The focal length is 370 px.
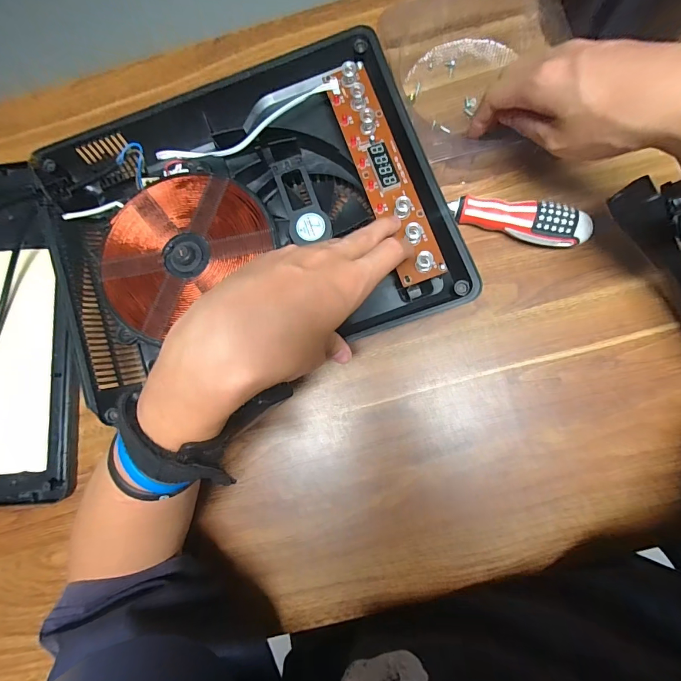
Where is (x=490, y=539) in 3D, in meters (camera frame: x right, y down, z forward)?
(0.131, 0.173, 0.327)

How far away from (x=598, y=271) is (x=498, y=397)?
0.150m

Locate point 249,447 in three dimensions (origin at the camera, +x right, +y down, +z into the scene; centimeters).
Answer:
(-8.6, 10.1, 35.5)

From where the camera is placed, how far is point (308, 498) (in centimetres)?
34.5

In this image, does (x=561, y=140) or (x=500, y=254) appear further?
(x=500, y=254)

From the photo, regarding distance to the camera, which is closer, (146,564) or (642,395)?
(146,564)

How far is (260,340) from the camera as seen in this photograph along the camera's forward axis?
0.186 metres

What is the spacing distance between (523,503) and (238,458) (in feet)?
0.853

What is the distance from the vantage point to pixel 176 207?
33.3 centimetres

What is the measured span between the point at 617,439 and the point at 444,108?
1.176 ft

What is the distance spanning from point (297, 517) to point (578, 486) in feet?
0.818

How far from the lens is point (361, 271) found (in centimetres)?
23.8

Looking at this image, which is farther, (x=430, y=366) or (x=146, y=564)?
(x=430, y=366)

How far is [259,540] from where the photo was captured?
13.53 inches

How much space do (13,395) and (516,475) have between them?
53.7 centimetres

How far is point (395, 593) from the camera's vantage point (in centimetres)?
33.0

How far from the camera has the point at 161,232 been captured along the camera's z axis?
331 mm

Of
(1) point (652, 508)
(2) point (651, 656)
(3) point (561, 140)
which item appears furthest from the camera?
(1) point (652, 508)

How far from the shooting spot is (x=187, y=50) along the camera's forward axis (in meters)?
0.407

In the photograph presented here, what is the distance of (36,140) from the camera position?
0.415 meters

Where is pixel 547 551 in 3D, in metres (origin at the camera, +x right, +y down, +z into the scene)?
(0.178, 0.181, 0.322)

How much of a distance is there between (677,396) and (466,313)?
0.632 feet

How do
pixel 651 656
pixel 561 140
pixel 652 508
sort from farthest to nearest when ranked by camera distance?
pixel 652 508
pixel 561 140
pixel 651 656
